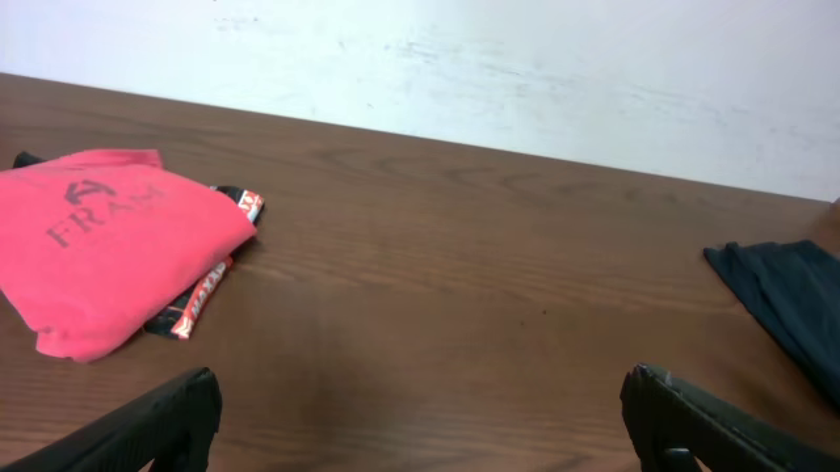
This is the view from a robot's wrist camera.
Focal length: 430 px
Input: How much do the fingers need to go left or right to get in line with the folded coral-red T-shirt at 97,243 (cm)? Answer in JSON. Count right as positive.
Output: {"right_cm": -27.0}
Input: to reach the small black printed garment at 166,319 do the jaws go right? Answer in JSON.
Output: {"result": false}
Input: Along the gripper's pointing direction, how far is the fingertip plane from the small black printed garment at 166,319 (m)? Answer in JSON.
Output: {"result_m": 0.237}
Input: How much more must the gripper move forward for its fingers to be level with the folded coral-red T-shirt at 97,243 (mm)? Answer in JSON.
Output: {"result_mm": 240}
